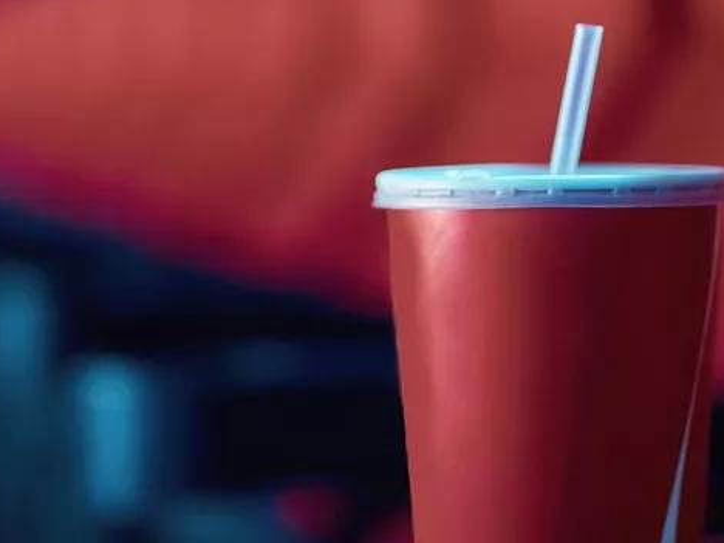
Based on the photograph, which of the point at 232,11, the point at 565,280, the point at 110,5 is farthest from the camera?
the point at 110,5

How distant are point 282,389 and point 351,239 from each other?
1.67ft

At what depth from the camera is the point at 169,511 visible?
2.59 ft

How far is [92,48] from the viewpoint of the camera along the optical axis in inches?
113

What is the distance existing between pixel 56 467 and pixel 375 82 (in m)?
0.69

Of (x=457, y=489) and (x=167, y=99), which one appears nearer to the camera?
(x=457, y=489)

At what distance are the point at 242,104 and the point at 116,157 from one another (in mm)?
327

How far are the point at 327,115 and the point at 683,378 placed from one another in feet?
3.90

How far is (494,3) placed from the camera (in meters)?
1.32

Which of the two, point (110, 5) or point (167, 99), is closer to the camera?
point (167, 99)

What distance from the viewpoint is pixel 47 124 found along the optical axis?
303cm

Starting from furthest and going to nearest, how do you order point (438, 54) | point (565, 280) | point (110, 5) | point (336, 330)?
point (110, 5) > point (438, 54) > point (336, 330) > point (565, 280)

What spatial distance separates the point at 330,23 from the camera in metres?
1.77

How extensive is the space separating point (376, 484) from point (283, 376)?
76 millimetres

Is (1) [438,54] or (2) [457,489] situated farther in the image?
(1) [438,54]

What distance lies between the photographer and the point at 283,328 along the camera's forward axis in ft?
3.41

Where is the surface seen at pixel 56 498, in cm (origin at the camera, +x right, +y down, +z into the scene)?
(-22, 16, 109)

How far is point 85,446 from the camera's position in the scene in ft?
2.69

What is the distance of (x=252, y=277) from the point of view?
4.57 ft

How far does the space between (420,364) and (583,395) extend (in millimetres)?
55

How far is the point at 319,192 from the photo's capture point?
144 cm

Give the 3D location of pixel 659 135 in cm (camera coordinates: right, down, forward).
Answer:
(18, -8, 93)

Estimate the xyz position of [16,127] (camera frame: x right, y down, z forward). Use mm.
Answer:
(-710, -296, 3142)
